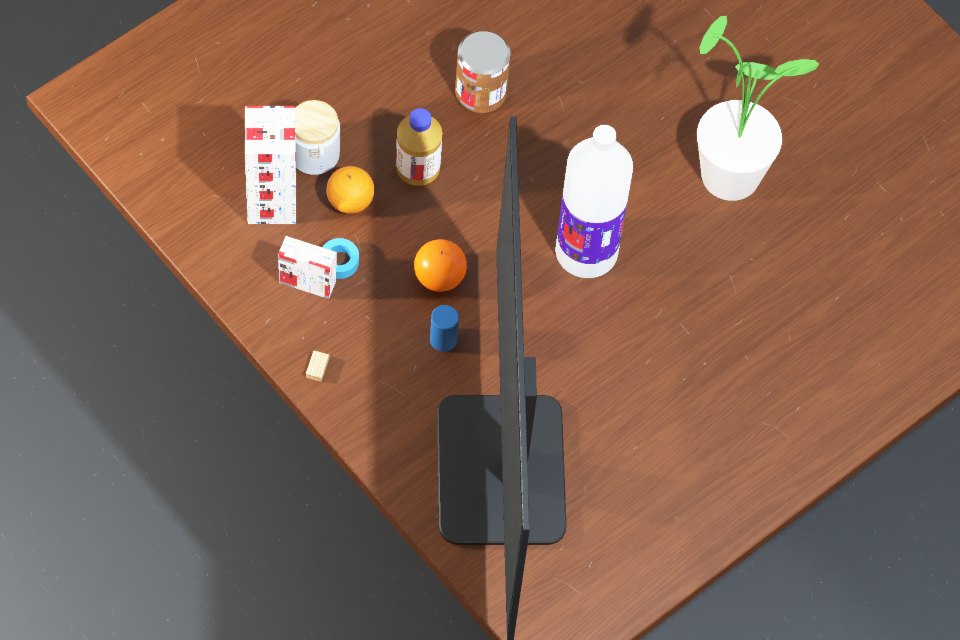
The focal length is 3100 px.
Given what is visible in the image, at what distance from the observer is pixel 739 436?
165.64 inches

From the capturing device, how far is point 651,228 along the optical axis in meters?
4.354

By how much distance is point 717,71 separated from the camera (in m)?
4.482

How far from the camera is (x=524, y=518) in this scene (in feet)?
11.968

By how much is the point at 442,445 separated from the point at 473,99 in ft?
1.754

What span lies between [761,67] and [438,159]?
1.535ft

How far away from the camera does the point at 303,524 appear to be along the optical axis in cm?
480.1

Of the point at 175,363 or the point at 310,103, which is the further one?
the point at 175,363

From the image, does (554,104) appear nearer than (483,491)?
No

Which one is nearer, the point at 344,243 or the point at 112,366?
the point at 344,243

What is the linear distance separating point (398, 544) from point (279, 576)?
0.627ft

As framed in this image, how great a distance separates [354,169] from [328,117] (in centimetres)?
8.1

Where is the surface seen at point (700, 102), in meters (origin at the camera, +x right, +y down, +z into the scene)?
(0.317, -0.313, 4.456)

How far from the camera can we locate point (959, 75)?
4.497 m

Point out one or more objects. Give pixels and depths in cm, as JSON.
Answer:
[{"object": "box", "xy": [307, 267], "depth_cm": 421.9}, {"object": "block", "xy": [317, 366], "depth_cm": 421.4}]

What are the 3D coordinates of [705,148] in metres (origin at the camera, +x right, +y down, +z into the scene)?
(0.313, -0.238, 4.295)

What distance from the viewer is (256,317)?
13.974 ft

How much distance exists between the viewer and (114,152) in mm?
4372
